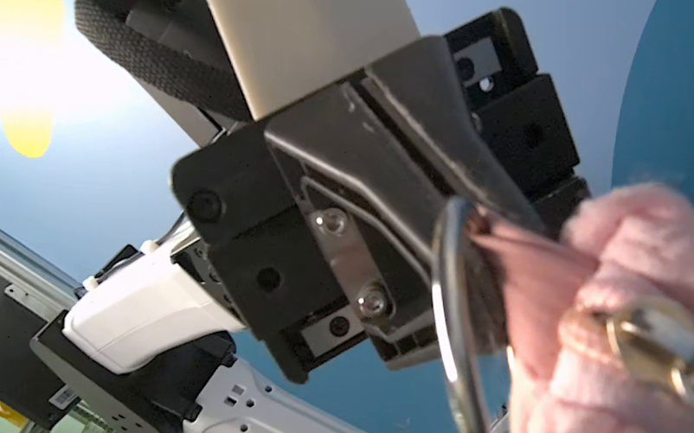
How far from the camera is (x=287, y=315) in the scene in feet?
0.555

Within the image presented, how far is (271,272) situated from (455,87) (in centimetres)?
7.1

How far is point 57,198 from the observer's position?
82.6 cm

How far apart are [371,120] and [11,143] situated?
0.791 metres

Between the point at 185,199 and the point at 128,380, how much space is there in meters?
0.353

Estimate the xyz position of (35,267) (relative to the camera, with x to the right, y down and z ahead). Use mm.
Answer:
(-384, 69, 851)

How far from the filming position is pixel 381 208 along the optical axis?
129mm

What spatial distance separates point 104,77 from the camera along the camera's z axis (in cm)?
77.6

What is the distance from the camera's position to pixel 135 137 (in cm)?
78.5

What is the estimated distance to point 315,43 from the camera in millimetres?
149

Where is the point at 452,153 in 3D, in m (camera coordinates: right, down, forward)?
(0.023, -0.012, 0.124)

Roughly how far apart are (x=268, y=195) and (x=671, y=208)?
106mm

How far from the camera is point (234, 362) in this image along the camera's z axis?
48.4 cm

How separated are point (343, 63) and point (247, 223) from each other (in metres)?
0.046

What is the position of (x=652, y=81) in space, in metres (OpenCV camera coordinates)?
(0.353, -0.146, 0.631)

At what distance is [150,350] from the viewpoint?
44.8 cm

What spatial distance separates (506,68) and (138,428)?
408 mm

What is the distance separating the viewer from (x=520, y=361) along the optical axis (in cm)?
8.3
